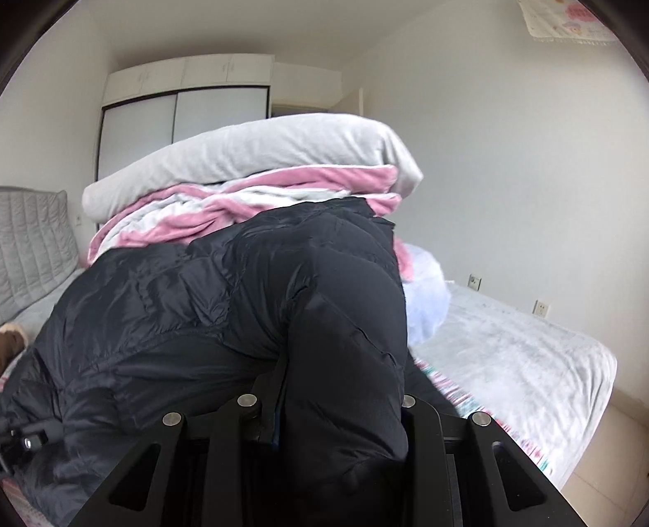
What is the Euclidean distance between pixel (324, 179) and pixel (163, 123) (cm)? Reply in plain English.

The real-world distance between pixel (324, 179) and pixel (163, 123) is approximately 214.8 centimetres.

How far does the camera sit from the stacked bedding at (253, 178) (cm)? Reply in plain English.

In this image, the depth of the stacked bedding at (253, 178) is roughly 45.3 centimetres.

Pixel (528, 180) and pixel (167, 178): distance (cm)? Reply in plain English.

The direct distance between pixel (528, 180) and pixel (167, 178) works out to 153.8 centimetres.

